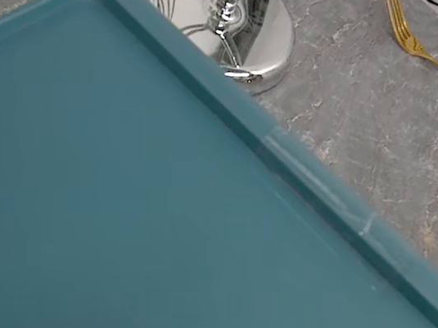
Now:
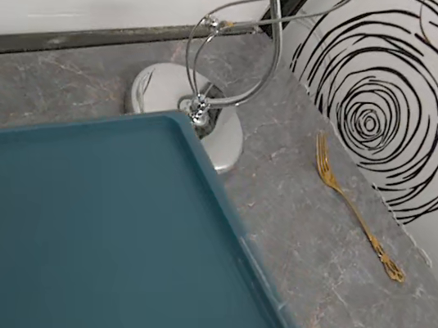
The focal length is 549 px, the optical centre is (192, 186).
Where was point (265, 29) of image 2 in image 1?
out of view
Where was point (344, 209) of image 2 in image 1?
out of view
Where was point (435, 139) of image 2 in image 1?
out of view
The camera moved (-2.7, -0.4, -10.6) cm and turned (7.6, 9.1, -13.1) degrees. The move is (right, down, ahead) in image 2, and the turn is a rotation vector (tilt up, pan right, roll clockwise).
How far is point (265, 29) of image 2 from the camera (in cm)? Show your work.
In image 1: out of view, so can't triangulate
Depth ~ 88.5 cm
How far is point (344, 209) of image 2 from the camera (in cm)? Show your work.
In image 1: out of view, so can't triangulate
Depth ~ 70.2 cm
